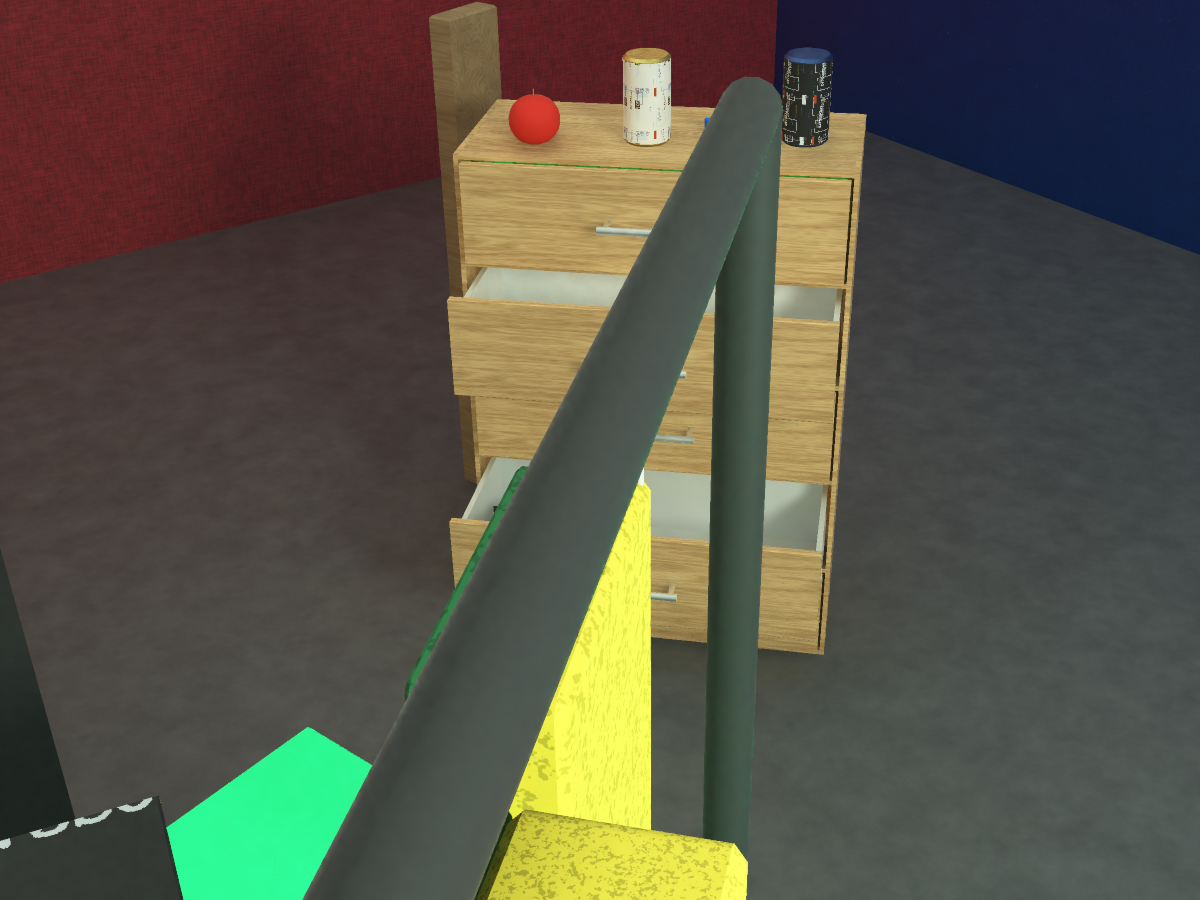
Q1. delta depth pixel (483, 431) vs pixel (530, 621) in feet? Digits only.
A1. 6.6

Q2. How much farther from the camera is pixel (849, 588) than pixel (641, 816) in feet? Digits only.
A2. 7.1

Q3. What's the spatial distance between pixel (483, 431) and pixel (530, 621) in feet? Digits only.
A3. 6.7

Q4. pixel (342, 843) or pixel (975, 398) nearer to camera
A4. pixel (342, 843)

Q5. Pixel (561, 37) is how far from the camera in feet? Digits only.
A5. 14.1

